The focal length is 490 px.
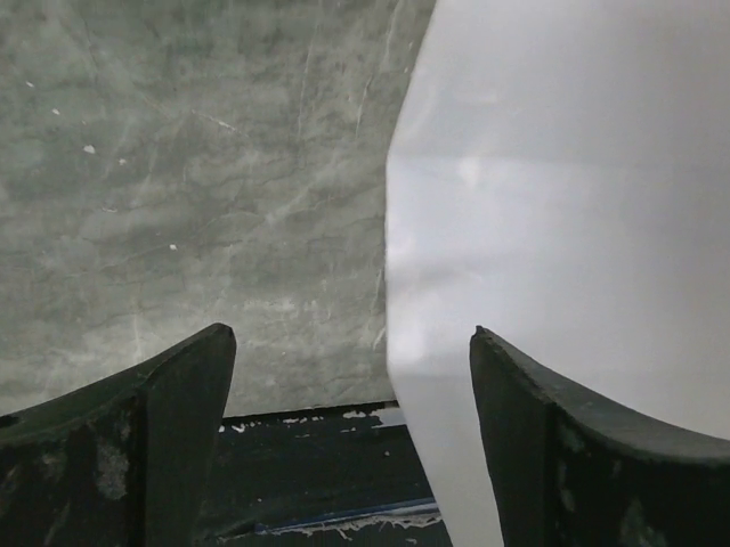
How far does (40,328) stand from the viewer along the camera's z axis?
0.191 meters

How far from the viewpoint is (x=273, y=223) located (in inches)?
7.89

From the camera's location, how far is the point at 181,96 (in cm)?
17.7

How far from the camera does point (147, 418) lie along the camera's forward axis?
0.298ft

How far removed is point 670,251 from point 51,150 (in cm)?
28.6

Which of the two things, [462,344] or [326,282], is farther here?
[462,344]

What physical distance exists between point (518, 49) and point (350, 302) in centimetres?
12.8

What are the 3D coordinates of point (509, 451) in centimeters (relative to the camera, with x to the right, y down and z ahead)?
(3.1, 3.9, 10.6)

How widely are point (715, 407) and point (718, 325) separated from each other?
5.5 cm

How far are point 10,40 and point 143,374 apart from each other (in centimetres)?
13.3

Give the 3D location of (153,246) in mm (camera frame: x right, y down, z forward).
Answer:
(-82, -10, 192)

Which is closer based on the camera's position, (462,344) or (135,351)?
(135,351)

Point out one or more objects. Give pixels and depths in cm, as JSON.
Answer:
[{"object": "container", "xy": [630, 229], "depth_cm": 24.6}]

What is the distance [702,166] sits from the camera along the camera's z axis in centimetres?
24.5

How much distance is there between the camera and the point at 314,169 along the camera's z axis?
0.648 feet

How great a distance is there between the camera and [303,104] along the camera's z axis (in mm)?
189

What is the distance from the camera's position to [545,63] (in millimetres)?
207

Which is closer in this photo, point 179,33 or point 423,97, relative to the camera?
point 179,33
